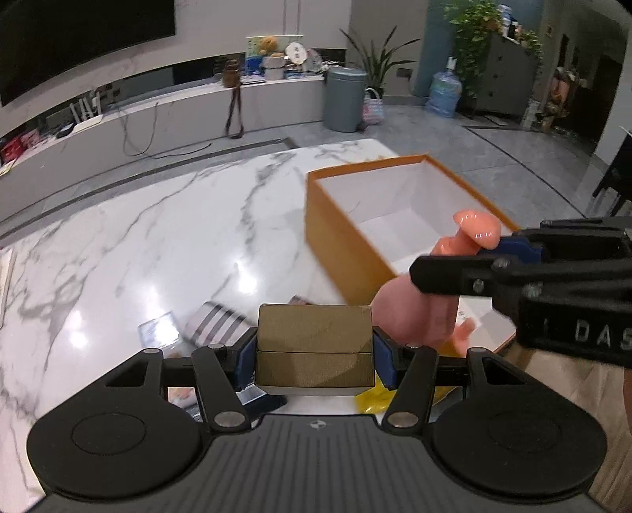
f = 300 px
Which one is closer up, the surface at (x=243, y=377) or the surface at (x=552, y=284)?
=> the surface at (x=552, y=284)
Give the depth of the surface at (x=448, y=284) relative to the camera.
=> approx. 11.5 centimetres
dist the surface at (x=243, y=377) to the surface at (x=448, y=284)?
=> approx. 9.0 centimetres
Compute the depth of the surface at (x=452, y=143) in camera coordinates.
=> approx. 176.6 centimetres
Who is nearer to the camera, the surface at (x=333, y=459) or the surface at (x=261, y=84)?
=> the surface at (x=333, y=459)
distance camera the surface at (x=243, y=219)
=> approx. 46.7 centimetres
